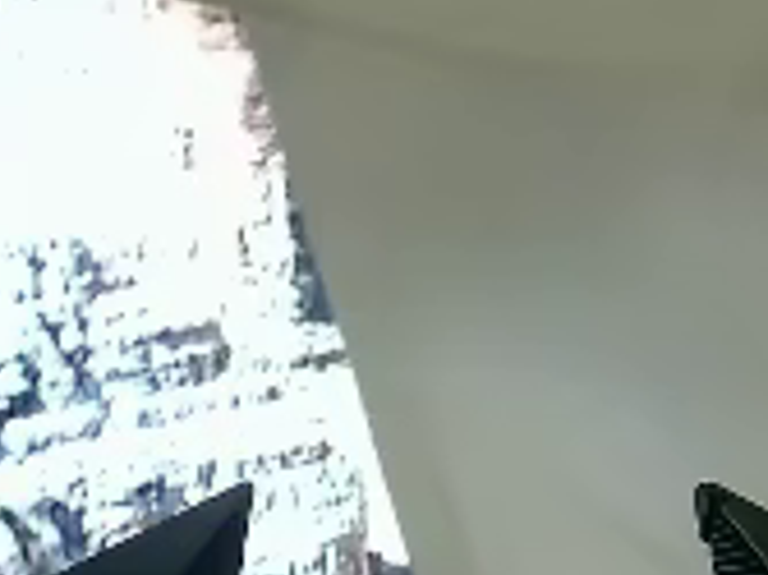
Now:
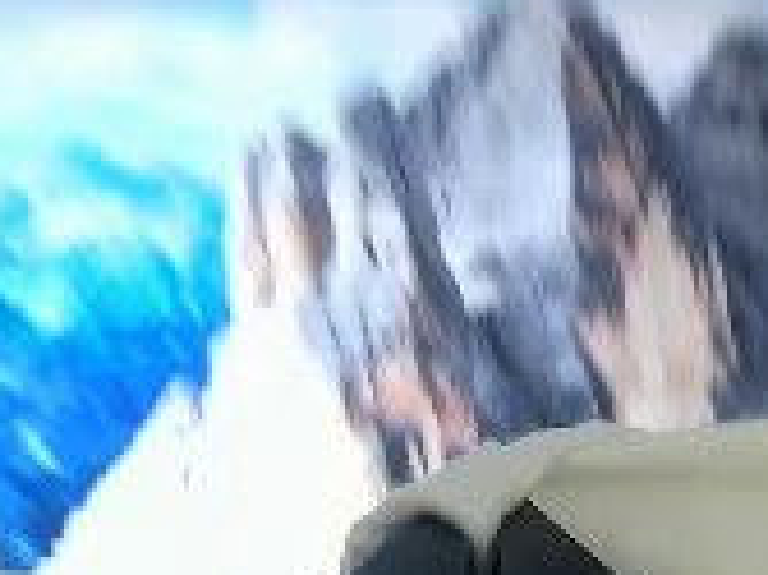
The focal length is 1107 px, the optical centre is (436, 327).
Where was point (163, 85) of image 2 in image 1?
out of view
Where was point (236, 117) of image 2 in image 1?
out of view
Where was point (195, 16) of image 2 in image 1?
out of view
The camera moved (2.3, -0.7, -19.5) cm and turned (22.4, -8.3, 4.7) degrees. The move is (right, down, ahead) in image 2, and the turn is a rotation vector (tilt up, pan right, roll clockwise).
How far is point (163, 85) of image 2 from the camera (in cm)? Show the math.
Same point in image 1: out of view, so can't triangulate
Depth by eye ≈ 58.5 cm
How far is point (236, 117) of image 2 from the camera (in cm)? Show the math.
Same point in image 1: out of view, so can't triangulate
Depth by eye ≈ 58.8 cm
